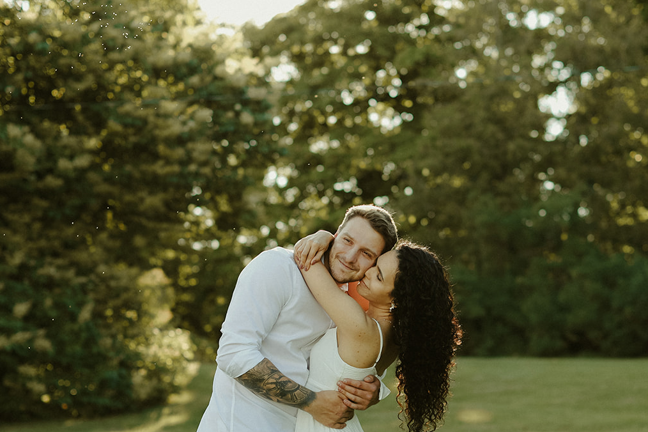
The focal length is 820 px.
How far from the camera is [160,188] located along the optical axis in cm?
1313

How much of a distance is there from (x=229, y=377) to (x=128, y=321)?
1072cm

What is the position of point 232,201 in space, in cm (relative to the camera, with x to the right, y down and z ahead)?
(-158, -24, 1431)

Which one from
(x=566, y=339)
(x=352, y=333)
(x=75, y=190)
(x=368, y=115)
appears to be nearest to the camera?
(x=352, y=333)

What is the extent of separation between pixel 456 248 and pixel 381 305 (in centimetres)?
2061

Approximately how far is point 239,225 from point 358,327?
12.2 m

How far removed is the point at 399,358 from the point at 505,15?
71.9ft

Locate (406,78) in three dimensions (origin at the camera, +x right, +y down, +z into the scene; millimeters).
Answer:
(2688, -4486, 27054)

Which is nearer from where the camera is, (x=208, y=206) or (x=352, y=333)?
(x=352, y=333)

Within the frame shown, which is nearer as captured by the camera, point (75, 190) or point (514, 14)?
point (75, 190)

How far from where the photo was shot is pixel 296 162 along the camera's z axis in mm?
25617

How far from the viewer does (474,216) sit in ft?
73.5

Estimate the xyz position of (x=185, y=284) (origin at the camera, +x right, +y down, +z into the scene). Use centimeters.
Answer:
(-379, 187, 2262)

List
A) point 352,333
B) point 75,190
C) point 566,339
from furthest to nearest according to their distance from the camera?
point 566,339 > point 75,190 > point 352,333

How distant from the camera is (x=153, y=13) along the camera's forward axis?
43.0 ft

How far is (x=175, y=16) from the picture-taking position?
44.7ft

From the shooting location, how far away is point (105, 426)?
40.4 ft

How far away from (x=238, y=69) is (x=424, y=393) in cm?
1126

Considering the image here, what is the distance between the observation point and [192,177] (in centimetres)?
1302

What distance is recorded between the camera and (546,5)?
23027mm

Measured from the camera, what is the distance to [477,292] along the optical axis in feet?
72.8

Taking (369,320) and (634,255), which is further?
(634,255)

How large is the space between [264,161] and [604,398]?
694 centimetres
